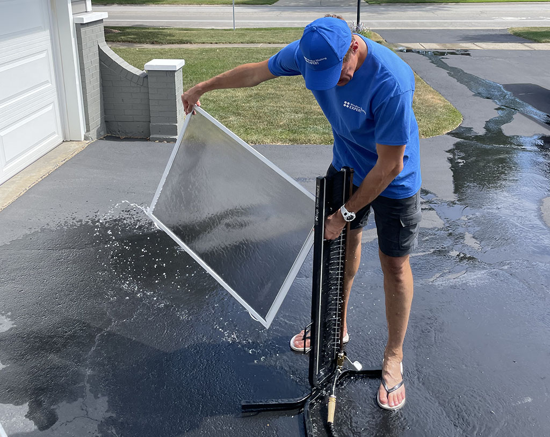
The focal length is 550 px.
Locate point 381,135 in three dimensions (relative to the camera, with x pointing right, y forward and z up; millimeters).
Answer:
(486, 2516, 382)

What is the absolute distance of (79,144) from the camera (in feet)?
24.7

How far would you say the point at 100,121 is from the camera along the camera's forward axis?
7930 mm

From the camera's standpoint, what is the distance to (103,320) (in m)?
3.95

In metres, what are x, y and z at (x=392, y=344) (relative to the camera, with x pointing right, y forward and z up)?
(0.70, 3.27, -0.75)

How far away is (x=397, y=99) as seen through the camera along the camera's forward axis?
2498 mm

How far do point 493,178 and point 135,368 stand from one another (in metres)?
5.03

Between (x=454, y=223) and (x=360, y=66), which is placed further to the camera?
(x=454, y=223)

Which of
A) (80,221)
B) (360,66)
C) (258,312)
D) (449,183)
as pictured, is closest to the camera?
(360,66)

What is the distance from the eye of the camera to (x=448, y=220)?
5.61 metres

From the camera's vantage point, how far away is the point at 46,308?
404 centimetres

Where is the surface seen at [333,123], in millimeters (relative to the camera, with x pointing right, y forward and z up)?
(317, 2980, 516)

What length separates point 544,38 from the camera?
17.8 m

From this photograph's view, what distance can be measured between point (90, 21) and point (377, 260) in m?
5.15

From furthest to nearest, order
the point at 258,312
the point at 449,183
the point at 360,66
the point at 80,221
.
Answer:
the point at 449,183
the point at 80,221
the point at 258,312
the point at 360,66

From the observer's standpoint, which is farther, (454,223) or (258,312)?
(454,223)

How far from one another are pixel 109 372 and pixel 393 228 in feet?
6.45

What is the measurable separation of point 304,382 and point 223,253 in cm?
93

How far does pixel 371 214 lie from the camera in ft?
18.8

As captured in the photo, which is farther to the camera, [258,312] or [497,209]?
[497,209]

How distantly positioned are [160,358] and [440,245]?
283cm

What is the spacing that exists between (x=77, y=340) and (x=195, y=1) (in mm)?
30025

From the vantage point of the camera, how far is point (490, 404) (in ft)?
10.6
